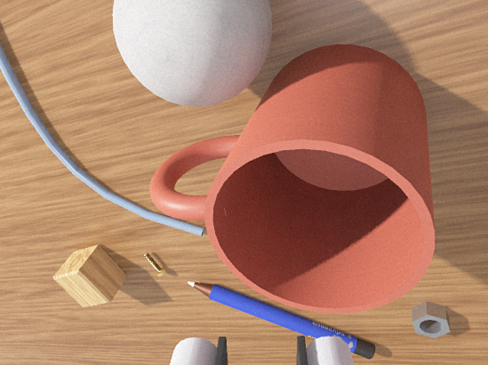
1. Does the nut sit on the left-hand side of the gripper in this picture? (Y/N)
N
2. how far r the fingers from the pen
It's 16.8 cm.
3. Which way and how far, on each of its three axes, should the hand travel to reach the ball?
Shift 2.2 cm left, 8.2 cm up and 4.8 cm forward.
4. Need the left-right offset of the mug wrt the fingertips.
From here, 2.7 cm right.
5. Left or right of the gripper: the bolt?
That's left.
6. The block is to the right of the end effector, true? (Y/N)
N
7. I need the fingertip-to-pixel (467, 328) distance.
18.9 cm, roughly.
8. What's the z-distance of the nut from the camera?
About 26.0 cm.
